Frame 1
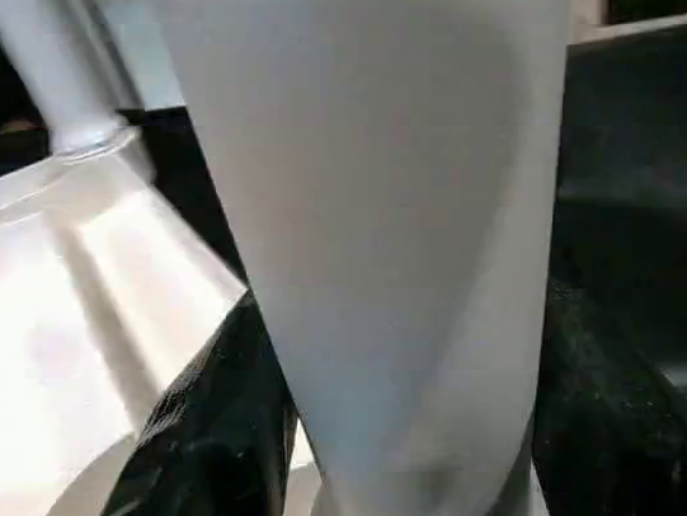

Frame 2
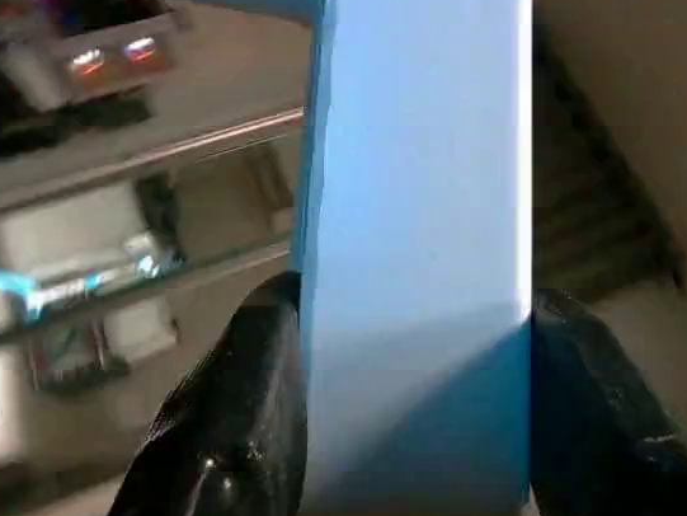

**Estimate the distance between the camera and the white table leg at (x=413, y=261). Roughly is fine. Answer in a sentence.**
The camera is separated from the white table leg at (x=413, y=261) by 91 millimeters.

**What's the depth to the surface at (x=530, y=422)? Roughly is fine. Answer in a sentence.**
The surface at (x=530, y=422) appears at a camera distance of 87 millimeters.

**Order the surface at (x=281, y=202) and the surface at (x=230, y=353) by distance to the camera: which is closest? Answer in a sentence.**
Checking the surface at (x=281, y=202) against the surface at (x=230, y=353), the one with less depth is the surface at (x=230, y=353).

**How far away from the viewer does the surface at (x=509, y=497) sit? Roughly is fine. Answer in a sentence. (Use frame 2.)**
In camera coordinates, the surface at (x=509, y=497) has a depth of 86 millimeters.

